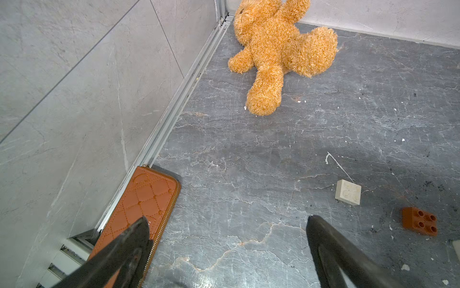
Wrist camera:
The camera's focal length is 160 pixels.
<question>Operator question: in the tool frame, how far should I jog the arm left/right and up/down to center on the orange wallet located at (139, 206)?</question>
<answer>6.5 inches left, 5.9 inches down</answer>
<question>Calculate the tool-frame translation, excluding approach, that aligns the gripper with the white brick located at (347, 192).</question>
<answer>8.2 inches right, 4.7 inches down</answer>
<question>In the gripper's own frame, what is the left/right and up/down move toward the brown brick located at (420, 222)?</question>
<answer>11.8 inches right, 5.4 inches down</answer>
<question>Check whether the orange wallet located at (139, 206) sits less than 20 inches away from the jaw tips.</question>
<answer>yes</answer>
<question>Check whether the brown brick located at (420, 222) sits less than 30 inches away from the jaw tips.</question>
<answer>yes</answer>
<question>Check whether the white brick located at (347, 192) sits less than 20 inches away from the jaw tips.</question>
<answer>yes</answer>
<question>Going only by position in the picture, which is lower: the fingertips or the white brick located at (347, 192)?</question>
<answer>the fingertips</answer>
